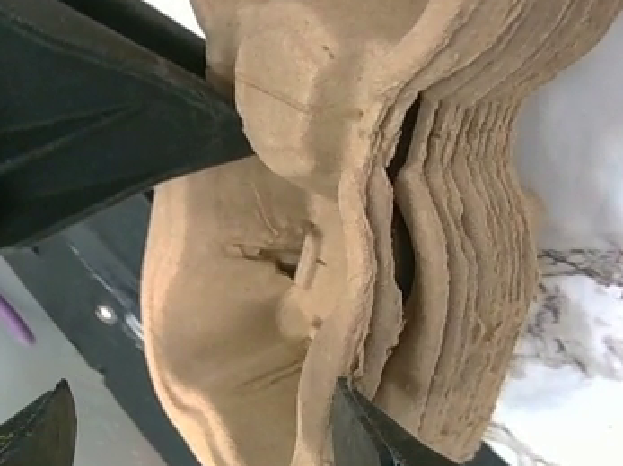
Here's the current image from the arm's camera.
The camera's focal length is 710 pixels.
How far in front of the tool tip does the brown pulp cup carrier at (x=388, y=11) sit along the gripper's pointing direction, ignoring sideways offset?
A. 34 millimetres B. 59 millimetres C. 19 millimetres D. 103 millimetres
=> B
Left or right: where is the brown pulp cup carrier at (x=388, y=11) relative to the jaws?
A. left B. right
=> B
